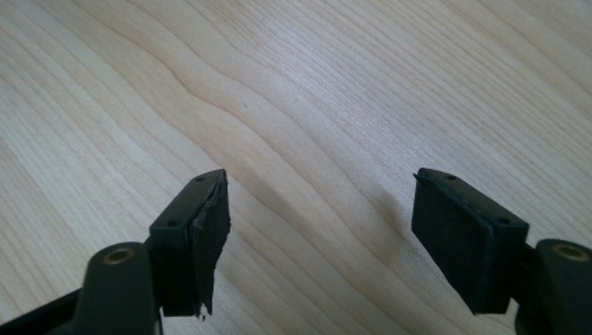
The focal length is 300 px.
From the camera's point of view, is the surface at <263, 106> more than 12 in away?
No

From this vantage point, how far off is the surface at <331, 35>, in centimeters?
13.1 cm

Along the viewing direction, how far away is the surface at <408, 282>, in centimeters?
10.8 cm

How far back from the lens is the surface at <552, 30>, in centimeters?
12.9 cm

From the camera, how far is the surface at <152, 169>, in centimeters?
12.0 cm

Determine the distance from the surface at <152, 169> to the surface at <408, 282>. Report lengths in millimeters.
106 mm

